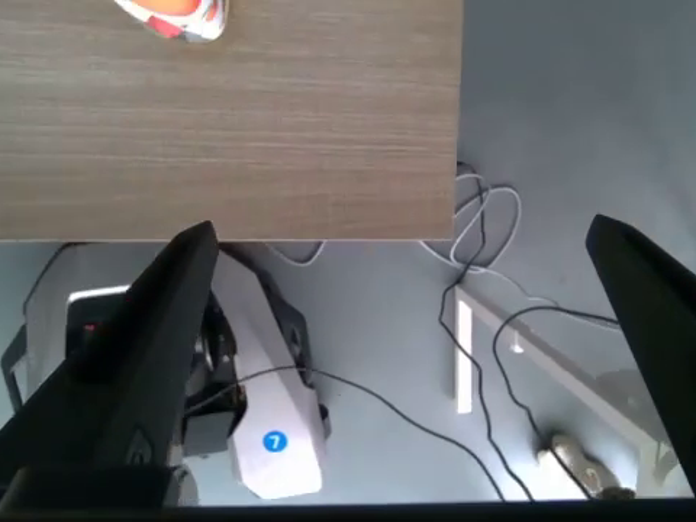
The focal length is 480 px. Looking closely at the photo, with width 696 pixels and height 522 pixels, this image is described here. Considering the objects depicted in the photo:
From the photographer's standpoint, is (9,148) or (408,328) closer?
(9,148)

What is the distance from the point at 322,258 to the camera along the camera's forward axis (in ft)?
3.761

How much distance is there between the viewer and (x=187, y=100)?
1.196 feet

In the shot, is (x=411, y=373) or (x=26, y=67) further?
(x=411, y=373)

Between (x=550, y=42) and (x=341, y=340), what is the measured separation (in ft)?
2.898

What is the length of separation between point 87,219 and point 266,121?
0.521 feet

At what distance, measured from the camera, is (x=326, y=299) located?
1161 millimetres

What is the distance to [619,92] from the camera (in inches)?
45.41

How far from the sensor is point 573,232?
46.86 inches

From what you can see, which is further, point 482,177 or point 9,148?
point 482,177

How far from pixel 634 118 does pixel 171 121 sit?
1202mm

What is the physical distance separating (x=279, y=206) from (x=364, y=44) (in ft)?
0.476

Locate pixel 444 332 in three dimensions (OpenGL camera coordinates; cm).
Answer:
(24.5, -18.2, -119.5)

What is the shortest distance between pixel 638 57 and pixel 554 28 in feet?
0.774

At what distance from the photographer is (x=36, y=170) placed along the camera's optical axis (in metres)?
0.363

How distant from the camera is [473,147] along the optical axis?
1.133 metres

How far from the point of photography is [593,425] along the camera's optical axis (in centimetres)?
125.3

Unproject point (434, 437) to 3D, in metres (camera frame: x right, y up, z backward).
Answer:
(0.226, -0.460, -1.227)

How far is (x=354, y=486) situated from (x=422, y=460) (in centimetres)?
19.0

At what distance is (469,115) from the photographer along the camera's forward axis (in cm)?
112.1

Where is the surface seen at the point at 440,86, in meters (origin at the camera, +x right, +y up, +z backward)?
(0.076, 0.143, -0.384)
